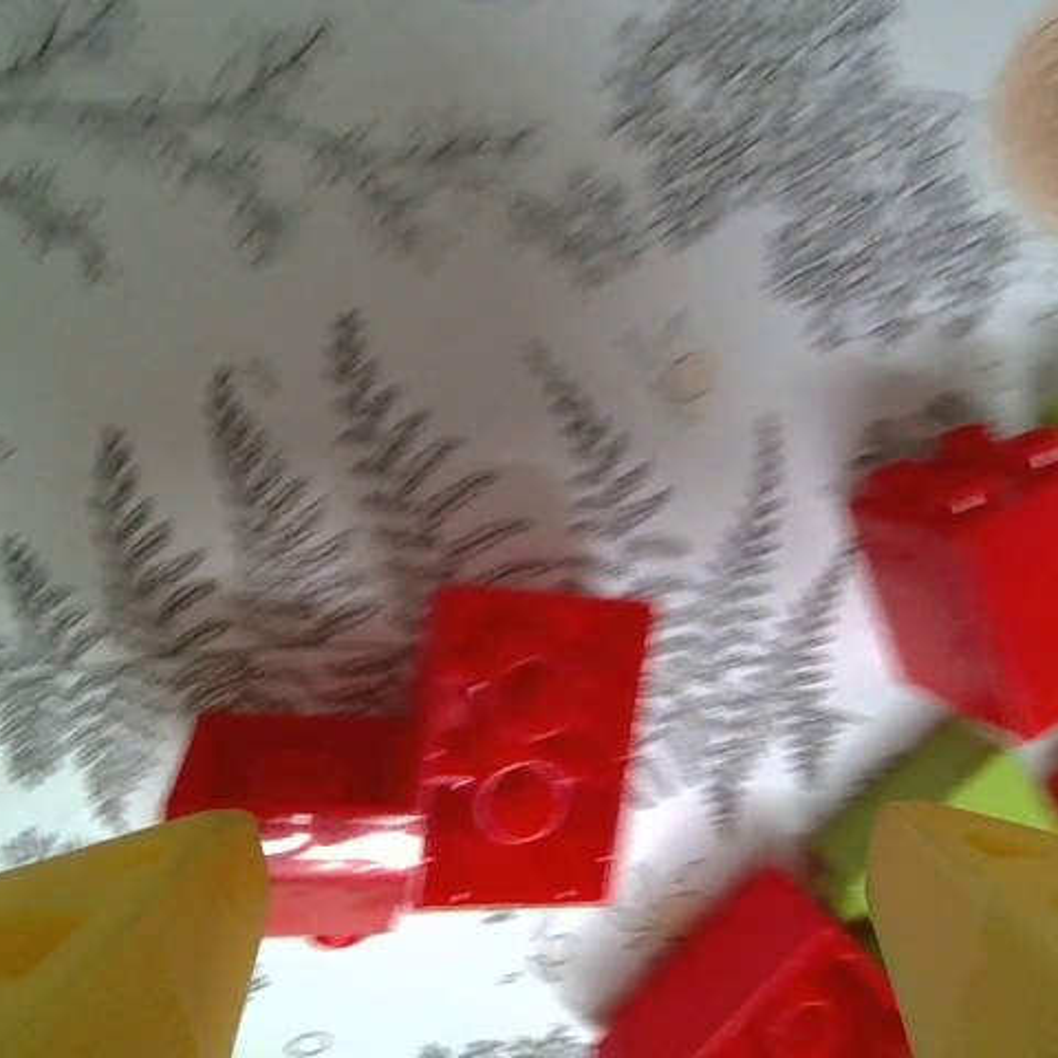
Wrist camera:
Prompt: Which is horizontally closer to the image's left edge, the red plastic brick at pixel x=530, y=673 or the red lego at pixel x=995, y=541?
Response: the red plastic brick

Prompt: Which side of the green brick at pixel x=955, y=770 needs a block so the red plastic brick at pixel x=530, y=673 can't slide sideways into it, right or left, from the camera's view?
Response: left

